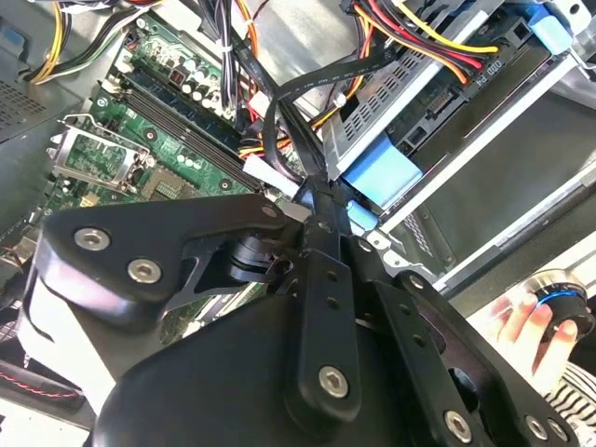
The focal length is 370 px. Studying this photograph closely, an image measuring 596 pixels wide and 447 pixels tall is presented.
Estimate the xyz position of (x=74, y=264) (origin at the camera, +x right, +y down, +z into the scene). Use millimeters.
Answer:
(-39, 8, 65)

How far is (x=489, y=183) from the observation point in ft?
0.774

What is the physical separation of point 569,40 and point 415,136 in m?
0.063

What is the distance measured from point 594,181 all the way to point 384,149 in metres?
0.092

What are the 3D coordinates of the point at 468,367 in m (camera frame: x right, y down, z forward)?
(0.045, 0.038, 0.096)

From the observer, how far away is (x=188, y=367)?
0.061m

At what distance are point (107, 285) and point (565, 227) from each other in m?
0.186

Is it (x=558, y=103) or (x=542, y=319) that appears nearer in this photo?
(x=558, y=103)

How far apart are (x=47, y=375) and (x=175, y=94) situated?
0.224 metres

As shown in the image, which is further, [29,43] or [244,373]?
[29,43]

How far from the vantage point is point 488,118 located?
16.2 cm

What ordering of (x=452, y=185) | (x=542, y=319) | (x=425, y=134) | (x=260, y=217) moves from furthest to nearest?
(x=542, y=319) > (x=452, y=185) > (x=425, y=134) > (x=260, y=217)

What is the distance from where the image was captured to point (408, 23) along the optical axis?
0.500 ft

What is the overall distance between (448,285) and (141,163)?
26.1 centimetres

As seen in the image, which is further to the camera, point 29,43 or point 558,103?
point 29,43

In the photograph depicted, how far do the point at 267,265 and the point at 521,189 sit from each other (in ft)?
0.563

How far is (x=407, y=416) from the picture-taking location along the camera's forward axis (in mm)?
68

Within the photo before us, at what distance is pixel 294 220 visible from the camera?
12.5cm

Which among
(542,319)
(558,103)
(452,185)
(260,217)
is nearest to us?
(260,217)

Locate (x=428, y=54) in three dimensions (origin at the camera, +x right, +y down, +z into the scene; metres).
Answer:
(0.054, -0.069, 0.150)

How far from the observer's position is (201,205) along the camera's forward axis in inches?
3.92

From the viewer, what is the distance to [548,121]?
0.215m

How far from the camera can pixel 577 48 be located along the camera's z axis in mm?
148
